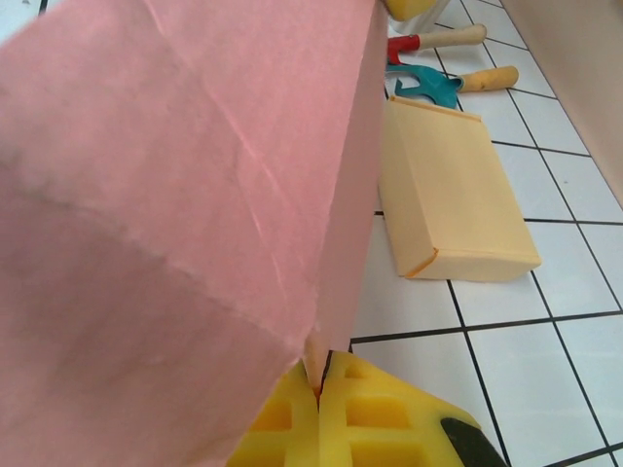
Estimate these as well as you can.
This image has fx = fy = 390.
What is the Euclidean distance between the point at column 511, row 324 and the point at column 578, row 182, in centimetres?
about 24.7cm
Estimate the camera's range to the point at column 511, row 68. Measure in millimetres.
about 469mm
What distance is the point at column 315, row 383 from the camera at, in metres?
about 0.075m
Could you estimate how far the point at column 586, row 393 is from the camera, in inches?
about 12.0in
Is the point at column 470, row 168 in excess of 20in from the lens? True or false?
false
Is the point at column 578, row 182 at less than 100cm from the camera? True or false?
true
